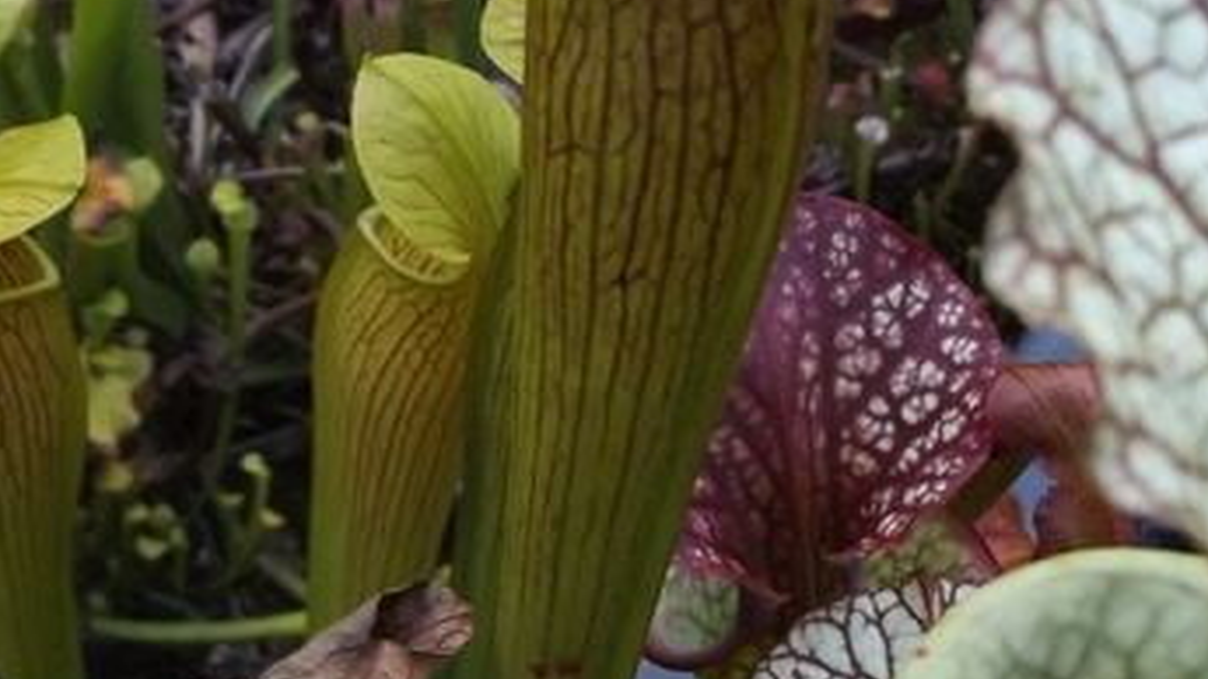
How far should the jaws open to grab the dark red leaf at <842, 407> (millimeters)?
36 mm
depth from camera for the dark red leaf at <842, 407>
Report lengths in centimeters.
43.5 cm
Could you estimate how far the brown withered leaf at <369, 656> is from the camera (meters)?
0.397 m
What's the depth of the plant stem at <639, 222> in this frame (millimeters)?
361 mm
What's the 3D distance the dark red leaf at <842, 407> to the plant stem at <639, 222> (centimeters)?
8.1 cm
